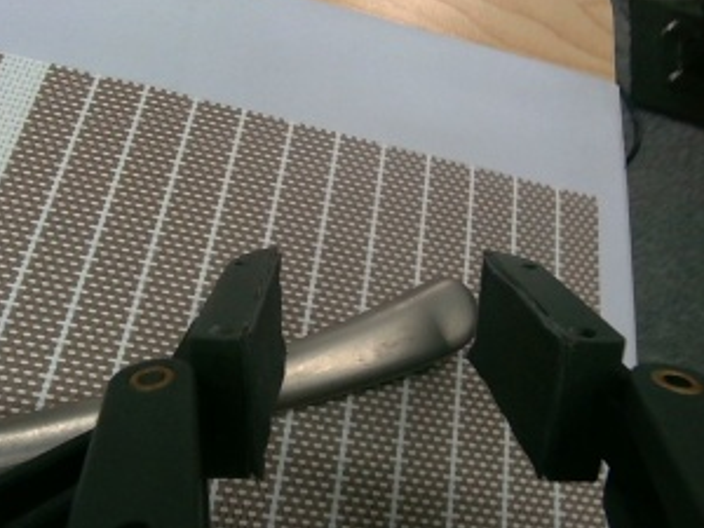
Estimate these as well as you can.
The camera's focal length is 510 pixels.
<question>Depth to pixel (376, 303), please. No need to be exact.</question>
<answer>The depth is 5 inches.</answer>
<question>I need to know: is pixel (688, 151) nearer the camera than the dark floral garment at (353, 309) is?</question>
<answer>No dark floral garment in view, so I can't say.</answer>
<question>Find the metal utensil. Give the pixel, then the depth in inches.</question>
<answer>(369, 343), 4 inches</answer>
